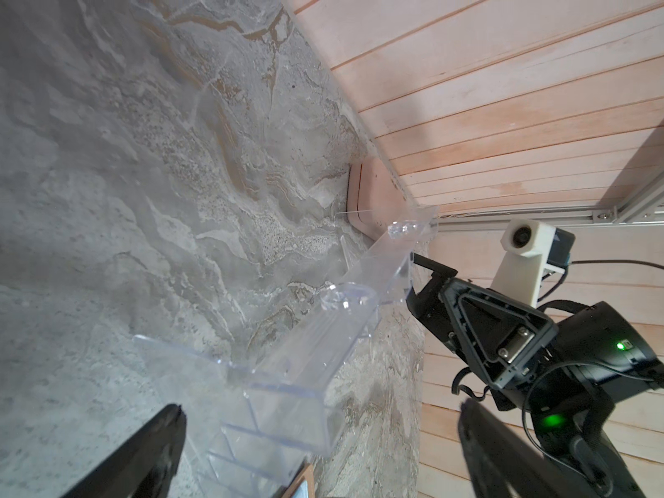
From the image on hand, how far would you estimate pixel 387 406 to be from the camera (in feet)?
1.406

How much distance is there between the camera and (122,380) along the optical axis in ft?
0.372

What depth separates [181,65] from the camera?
137 mm

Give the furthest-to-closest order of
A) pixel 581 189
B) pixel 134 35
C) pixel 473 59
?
pixel 581 189 → pixel 473 59 → pixel 134 35

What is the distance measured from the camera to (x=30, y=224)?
0.296ft

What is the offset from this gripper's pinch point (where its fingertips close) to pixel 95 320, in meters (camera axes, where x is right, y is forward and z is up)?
(-0.090, 0.012, 0.026)

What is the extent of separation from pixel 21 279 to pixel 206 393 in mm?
96

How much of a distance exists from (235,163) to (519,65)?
0.317m

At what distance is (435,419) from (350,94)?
72.4 centimetres

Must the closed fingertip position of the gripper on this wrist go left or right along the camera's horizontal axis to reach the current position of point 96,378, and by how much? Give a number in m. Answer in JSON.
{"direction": "left", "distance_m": 0.090}

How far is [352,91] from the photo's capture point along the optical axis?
0.329 meters

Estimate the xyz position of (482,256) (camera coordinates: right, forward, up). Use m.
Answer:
(0.376, 0.720, -0.020)

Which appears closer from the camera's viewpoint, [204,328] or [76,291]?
[76,291]

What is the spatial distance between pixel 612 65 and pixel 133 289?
1.511ft

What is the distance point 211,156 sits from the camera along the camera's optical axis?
153mm

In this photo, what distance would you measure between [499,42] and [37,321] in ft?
1.250

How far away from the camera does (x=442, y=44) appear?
27.3 centimetres

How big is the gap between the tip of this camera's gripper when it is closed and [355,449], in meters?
0.287

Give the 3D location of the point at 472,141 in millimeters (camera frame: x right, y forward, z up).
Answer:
(212, 436, 151)

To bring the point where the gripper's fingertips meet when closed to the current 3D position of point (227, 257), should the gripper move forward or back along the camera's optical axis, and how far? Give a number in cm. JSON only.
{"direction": "forward", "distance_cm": 6.8}

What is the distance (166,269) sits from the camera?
0.131 m

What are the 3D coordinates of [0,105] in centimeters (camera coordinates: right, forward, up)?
(-10.5, 8.5, 4.3)

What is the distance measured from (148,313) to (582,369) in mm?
338

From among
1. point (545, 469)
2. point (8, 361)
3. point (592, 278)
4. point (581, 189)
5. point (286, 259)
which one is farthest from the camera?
point (592, 278)

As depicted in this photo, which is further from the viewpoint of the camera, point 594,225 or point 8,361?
point 594,225

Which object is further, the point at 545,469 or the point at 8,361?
the point at 8,361

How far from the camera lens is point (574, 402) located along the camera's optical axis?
0.258m
